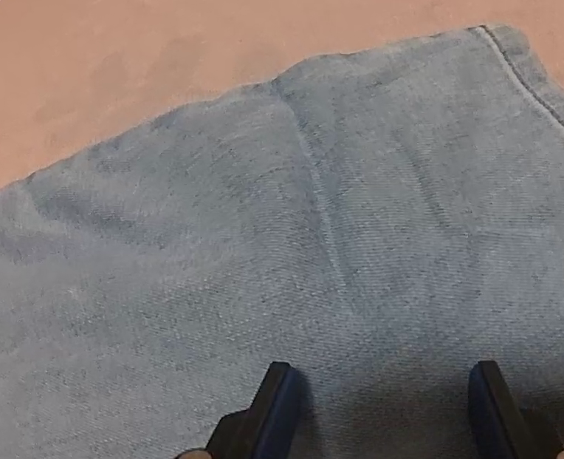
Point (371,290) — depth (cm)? Estimated at 12.4 centimeters.
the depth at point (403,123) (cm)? I'd say 15.0 centimeters.
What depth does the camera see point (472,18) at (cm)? Maybe 18.9 centimeters.
